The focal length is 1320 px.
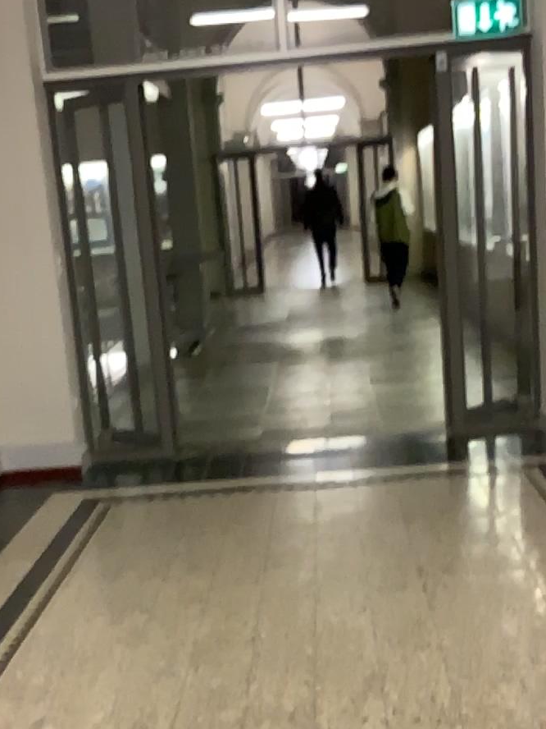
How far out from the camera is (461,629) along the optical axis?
432cm

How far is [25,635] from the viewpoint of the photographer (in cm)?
454

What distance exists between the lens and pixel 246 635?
444 centimetres

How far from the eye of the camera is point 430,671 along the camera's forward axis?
3.95 metres
